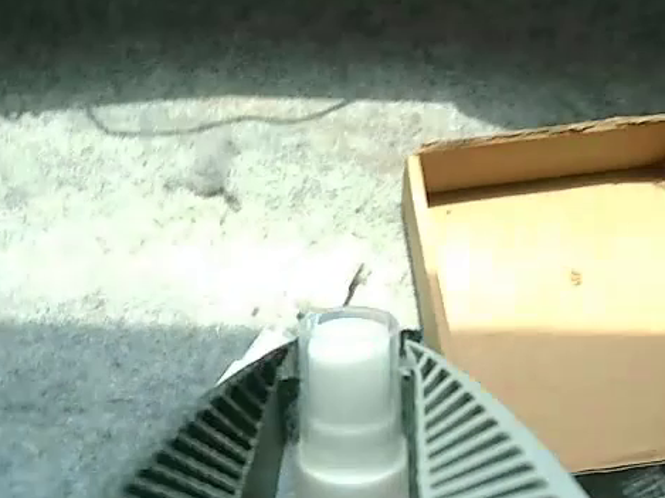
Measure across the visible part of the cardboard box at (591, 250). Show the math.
Actual span: about 16.1 cm
Edges: (574, 125), (622, 465)
Span in pixels = sqrt((622 - 574)^2 + (465 - 125)^2) = 343 px
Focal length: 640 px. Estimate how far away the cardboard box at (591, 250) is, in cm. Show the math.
Depth = focal length * actual span / span in pixels = 640 * 16.1 / 343 = 30.0 cm
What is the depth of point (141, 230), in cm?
33.7
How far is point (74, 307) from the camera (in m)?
0.323
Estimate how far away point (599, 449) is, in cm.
29.6
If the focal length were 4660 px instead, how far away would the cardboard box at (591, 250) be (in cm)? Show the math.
Depth = focal length * actual span / span in pixels = 4660 * 16.1 / 343 = 218.7 cm
